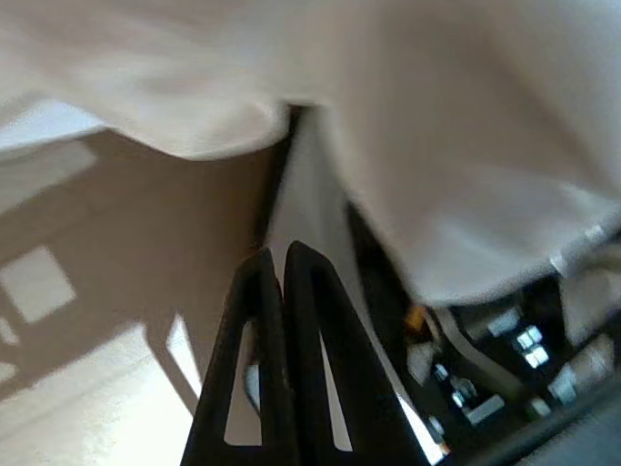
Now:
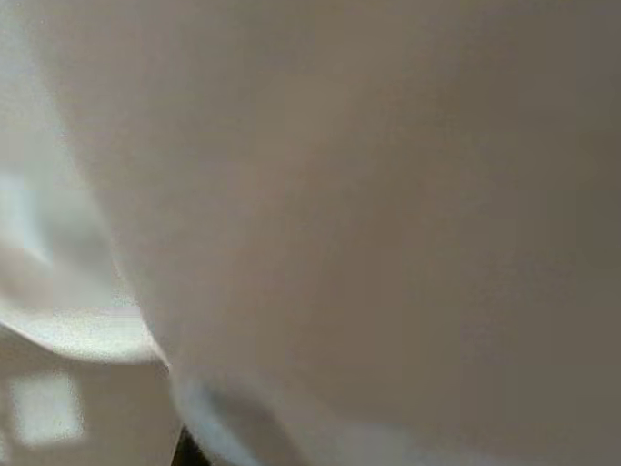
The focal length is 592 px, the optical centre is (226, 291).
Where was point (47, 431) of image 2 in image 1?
[46, 303]
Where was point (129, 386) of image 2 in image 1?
[101, 236]
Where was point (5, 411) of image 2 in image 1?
[2, 300]
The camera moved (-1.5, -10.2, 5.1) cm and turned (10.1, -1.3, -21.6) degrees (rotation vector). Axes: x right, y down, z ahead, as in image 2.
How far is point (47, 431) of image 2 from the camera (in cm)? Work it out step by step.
Match in image 1: (46, 303)
Lens distortion: small
With the camera's turn undone = (46, 303) rotated by (-10.1, 1.3, 21.6) degrees = (47, 340)
Disparity in y = 340 − 431 = -91 px
Pixels from centre = 340 − 291 = 49 px
Depth = (focal length × move down − pixels from centre × move ahead) ÷ disparity = (592 × (-10.2) − 49 × 5.1) ÷ (-91) = (-6038.4 − 249.9) ÷ (-91) = -6288.3 ÷ (-91) = 69.1 cm
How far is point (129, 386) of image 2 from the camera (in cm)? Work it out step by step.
Match in image 1: (101, 236)
Lens distortion: small
With the camera's turn undone = (101, 236) rotated by (-10.1, 1.3, 21.6) degrees = (125, 299)
Disparity in y = 299 − 386 = -87 px
Pixels from centre = 299 − 291 = 8 px
Depth = (focal length × move down − pixels from centre × move ahead) ÷ disparity = (592 × (-10.2) − 8 × 5.1) ÷ (-87) = (-6038.4 − 40.8) ÷ (-87) = -6079.2 ÷ (-87) = 69.9 cm
